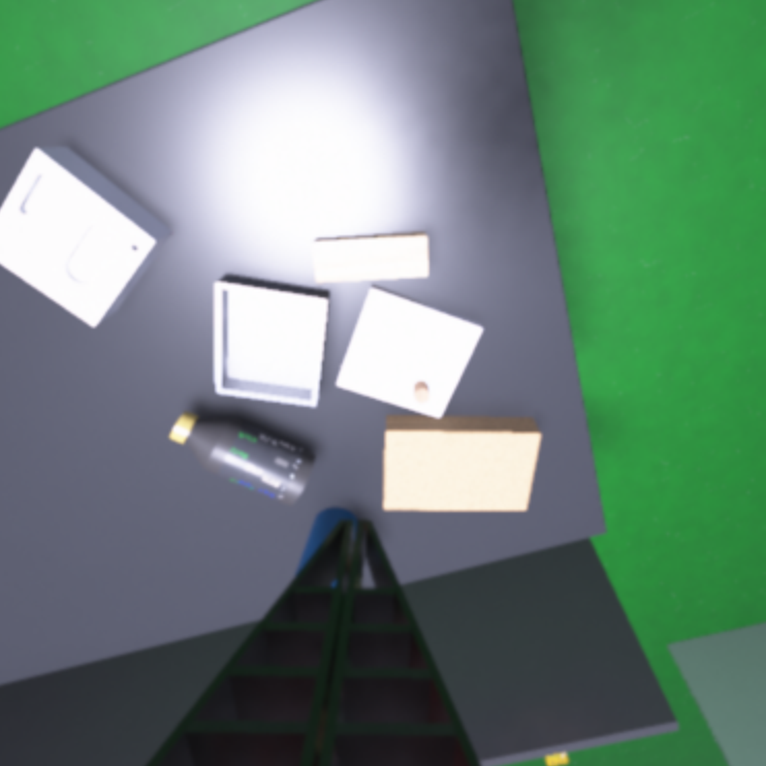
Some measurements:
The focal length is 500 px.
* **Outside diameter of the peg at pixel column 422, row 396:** 17 mm
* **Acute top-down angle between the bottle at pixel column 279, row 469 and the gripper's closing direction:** 30°
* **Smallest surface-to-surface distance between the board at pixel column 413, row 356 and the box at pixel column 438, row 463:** 8 mm
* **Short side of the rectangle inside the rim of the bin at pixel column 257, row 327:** 88 mm
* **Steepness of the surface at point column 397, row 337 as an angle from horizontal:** 0°
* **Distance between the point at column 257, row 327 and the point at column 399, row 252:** 159 mm
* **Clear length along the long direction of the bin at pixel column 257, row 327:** 102 mm
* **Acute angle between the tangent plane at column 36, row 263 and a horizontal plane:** 0°
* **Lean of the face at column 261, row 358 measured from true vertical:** 90°
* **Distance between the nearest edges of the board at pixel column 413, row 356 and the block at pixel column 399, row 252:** 11 mm
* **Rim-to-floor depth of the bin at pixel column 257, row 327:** 27 mm
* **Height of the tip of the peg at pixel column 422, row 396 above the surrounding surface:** 21 mm
